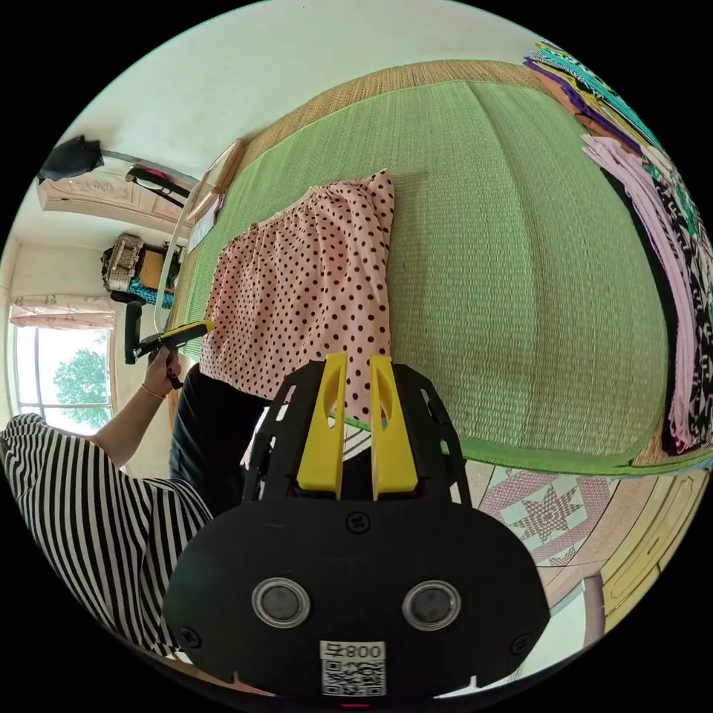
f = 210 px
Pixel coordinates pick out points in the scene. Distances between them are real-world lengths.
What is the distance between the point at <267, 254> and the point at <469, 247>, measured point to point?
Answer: 32.1 centimeters
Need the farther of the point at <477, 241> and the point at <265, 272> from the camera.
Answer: The point at <265, 272>
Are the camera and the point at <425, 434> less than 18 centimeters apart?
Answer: Yes
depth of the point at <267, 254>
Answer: 32.2 centimeters
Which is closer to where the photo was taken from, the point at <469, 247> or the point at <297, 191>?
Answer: The point at <469, 247>
